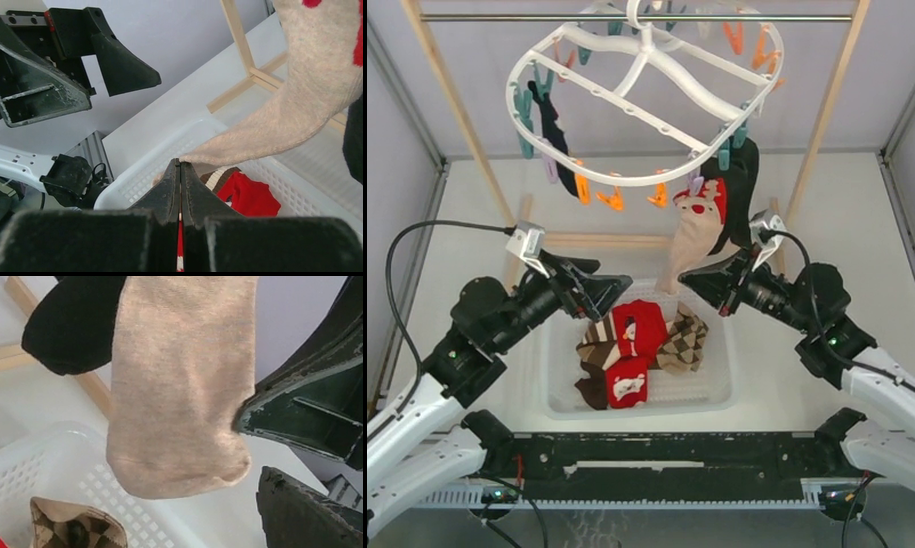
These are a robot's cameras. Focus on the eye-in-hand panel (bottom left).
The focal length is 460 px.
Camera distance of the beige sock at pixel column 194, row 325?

About 0.235 m.

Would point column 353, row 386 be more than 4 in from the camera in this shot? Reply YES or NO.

YES.

